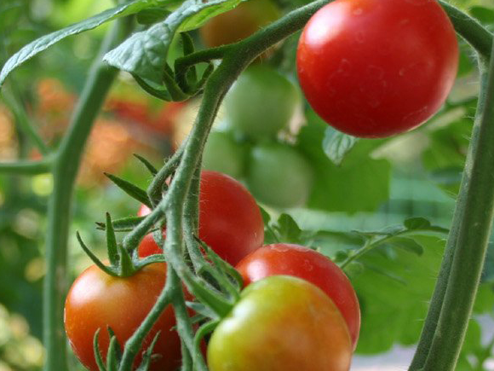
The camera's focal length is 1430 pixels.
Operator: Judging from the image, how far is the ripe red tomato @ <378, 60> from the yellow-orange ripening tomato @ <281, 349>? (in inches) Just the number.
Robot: 2.6
